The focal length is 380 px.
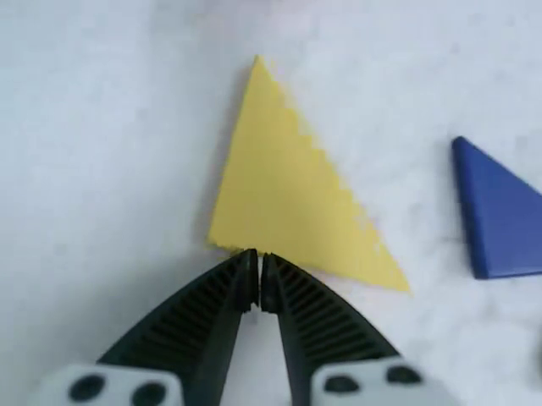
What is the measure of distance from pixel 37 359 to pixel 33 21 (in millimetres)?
140

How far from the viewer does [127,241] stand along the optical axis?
149mm

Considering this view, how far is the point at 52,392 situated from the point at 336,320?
0.207 feet

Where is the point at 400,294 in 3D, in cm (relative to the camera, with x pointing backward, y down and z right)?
(-15.0, 3.6, 4.7)

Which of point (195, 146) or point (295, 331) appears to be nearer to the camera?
point (295, 331)

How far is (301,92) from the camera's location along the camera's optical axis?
0.158m

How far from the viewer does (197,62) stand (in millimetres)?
160

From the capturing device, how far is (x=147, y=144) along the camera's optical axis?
0.507 feet

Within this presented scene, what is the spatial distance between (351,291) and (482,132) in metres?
0.080

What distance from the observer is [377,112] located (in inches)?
6.08

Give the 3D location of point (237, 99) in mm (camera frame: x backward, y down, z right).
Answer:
(-159, -43, -18)

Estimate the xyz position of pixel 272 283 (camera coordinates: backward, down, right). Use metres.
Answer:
(-0.120, 0.025, -0.003)

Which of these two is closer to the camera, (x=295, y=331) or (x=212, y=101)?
(x=295, y=331)

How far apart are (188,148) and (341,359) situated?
0.103m

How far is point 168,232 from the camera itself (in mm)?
149

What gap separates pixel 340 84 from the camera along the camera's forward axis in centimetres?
15.7

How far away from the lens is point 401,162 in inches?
6.00

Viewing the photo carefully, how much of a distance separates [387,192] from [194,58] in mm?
97

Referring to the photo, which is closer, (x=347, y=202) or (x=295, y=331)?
(x=295, y=331)

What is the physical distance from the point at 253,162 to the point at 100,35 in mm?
86

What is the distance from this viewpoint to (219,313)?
0.101 m
